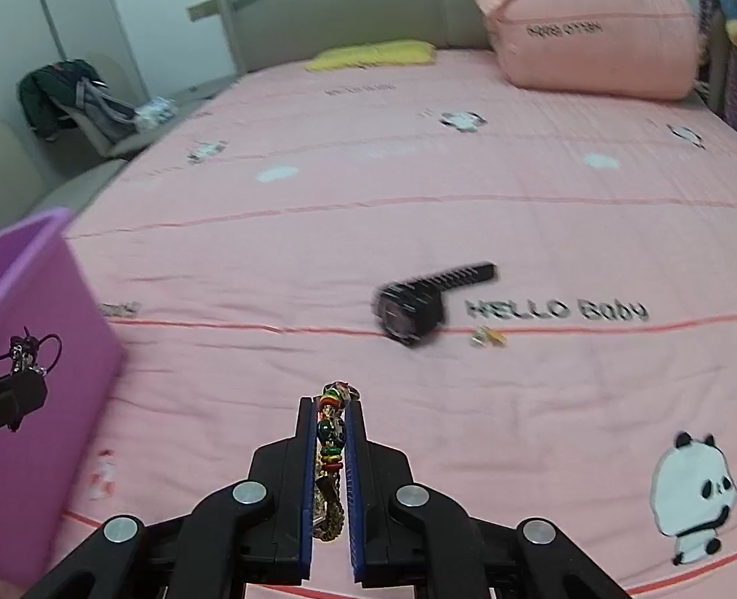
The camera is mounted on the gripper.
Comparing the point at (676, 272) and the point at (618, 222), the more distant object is the point at (618, 222).
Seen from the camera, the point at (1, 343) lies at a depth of 219mm.
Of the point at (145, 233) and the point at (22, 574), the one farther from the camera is the point at (145, 233).
